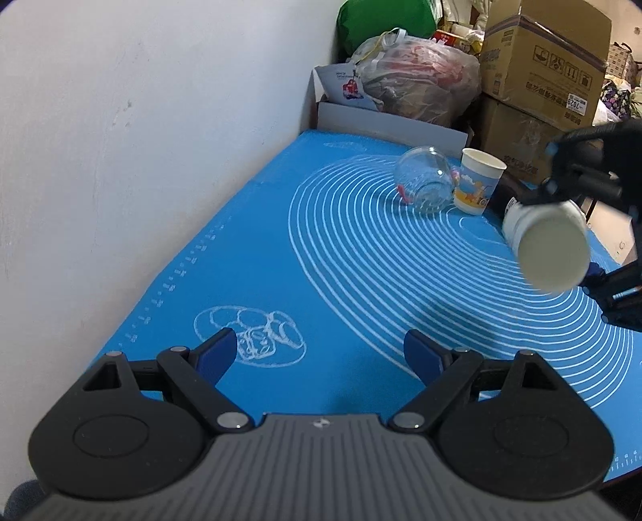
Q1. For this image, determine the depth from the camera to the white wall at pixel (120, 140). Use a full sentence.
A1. From the viewpoint of this photo, the white wall at pixel (120, 140) is 17.8 cm away.

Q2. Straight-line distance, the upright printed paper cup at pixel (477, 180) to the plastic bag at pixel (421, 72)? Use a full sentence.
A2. distance from the upright printed paper cup at pixel (477, 180) to the plastic bag at pixel (421, 72) is roughly 41.1 cm

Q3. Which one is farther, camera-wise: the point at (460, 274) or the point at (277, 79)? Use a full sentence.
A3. Comparing the point at (460, 274) with the point at (277, 79), the object at greater depth is the point at (277, 79).

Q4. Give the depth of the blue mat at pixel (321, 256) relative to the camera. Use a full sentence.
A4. In this image, the depth of the blue mat at pixel (321, 256) is roughly 28.2 cm.

